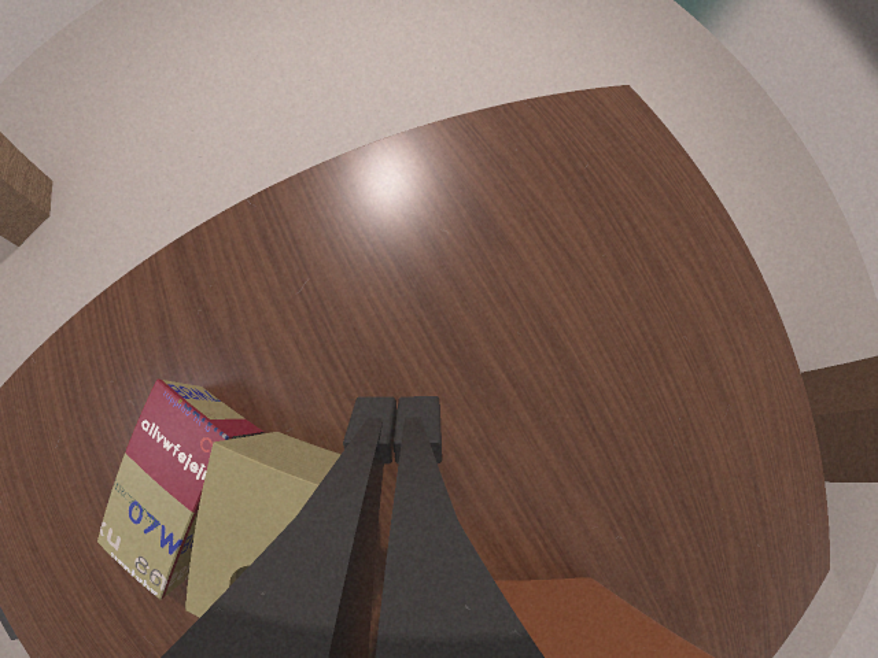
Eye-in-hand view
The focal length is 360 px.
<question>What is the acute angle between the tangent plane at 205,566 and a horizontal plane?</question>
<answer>~0°</answer>
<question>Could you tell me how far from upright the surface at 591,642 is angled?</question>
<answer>~0°</answer>
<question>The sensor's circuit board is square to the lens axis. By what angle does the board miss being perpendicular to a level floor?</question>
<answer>~75°</answer>
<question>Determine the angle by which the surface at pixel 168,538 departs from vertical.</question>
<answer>~90°</answer>
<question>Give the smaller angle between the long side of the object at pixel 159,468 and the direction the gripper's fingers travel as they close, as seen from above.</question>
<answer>~60°</answer>
